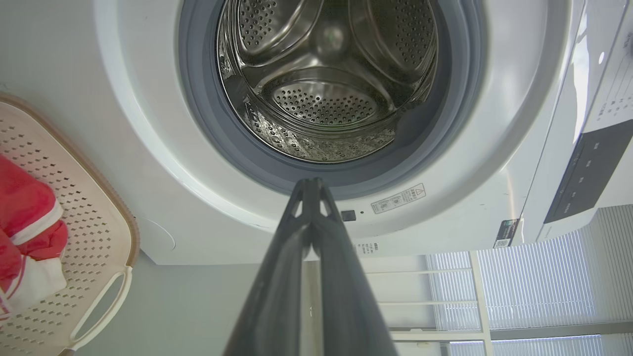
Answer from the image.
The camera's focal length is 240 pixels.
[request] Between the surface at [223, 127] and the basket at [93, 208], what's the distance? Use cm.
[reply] Close to 25.0 centimeters.
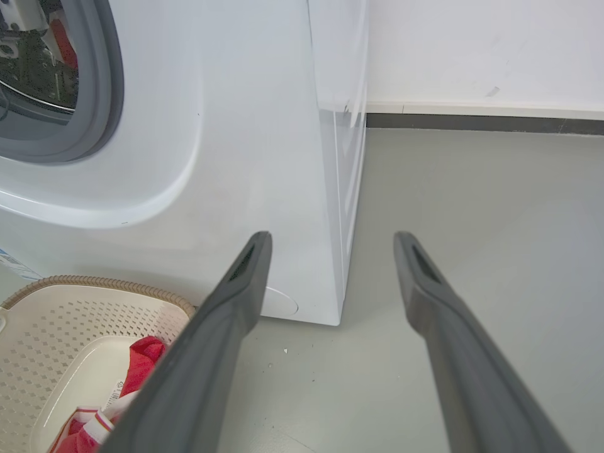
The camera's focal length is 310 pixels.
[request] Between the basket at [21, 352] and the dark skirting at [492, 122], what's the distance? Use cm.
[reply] Close to 103.7 centimeters.
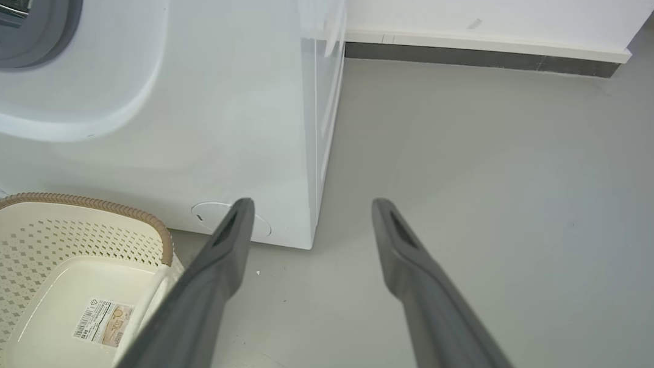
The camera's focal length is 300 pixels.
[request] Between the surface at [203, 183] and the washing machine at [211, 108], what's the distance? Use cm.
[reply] Close to 12.6 centimeters.
